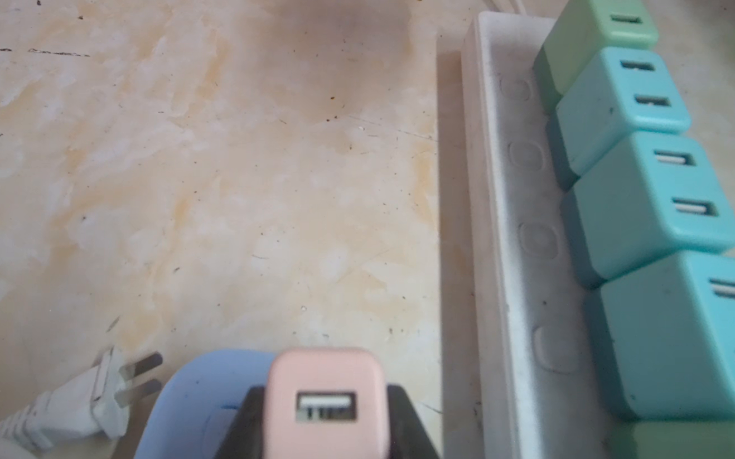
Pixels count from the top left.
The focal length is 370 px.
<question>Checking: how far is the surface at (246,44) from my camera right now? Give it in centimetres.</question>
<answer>about 24.1cm</answer>
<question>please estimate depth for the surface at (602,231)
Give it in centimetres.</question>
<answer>about 14.8cm</answer>
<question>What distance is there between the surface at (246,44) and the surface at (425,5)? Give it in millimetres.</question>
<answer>about 136mm</answer>
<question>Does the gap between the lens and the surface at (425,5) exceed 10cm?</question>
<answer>yep</answer>
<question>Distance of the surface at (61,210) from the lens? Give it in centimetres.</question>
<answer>about 17.9cm</answer>
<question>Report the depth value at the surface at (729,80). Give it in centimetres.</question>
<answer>about 27.3cm</answer>
